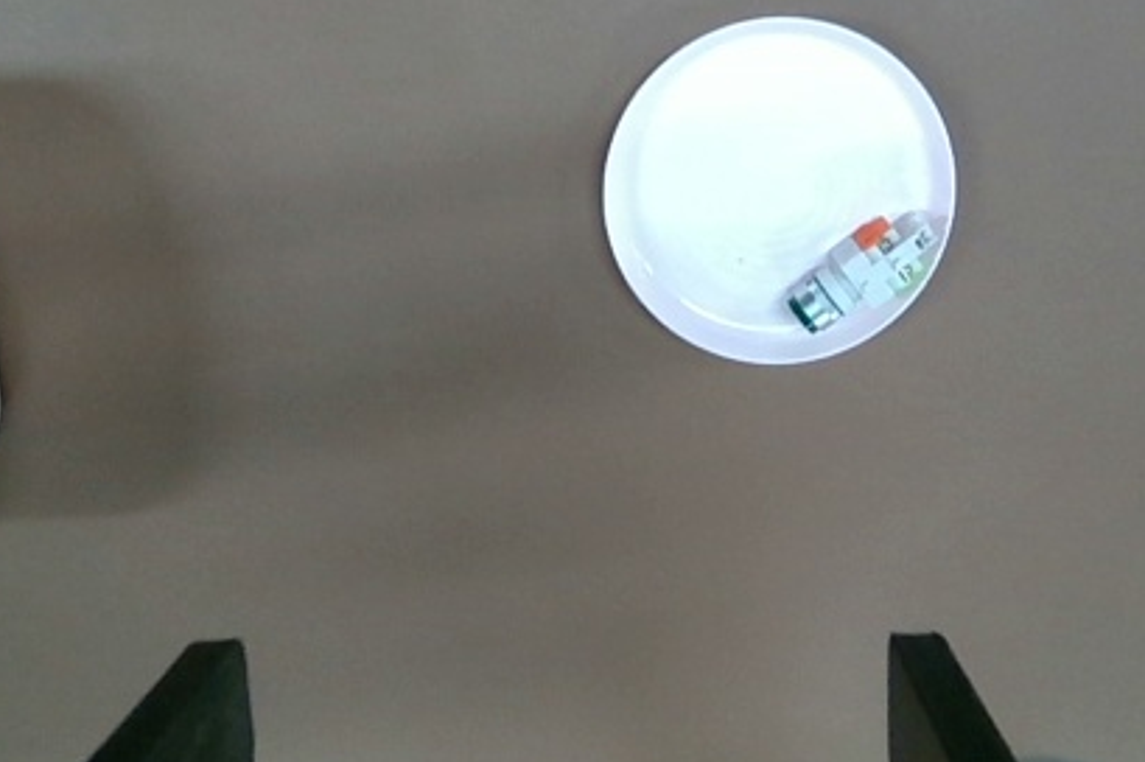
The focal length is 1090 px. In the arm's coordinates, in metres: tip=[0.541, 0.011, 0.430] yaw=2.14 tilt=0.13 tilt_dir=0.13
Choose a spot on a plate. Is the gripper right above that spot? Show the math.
Plate: at (782, 133)
Going straight down, the gripper lands at: (655, 190)
Offset right in the image ~ 0.068 m
Offset up in the image ~ 0.030 m
Image right, in the arm's axes = (cos(yaw), sin(yaw)) = (cos(2.14), sin(2.14)) = (-0.539, 0.842)
Image up, in the arm's axes = (-sin(yaw), cos(yaw)) = (-0.842, -0.539)
Move = offset right * image right + offset up * image up = 0.068 * (-0.539, 0.842) + 0.030 * (-0.842, -0.539) = (-0.062, 0.041) m
Goal = tip + move = (0.541, 0.011) + (-0.062, 0.041) = (0.479, 0.052) m
Distance to move = sqrt((-0.062)**2 + 0.041**2) = 0.074 m
Lined up (within 0.02 m)? 0.074 >= 0.02, so no
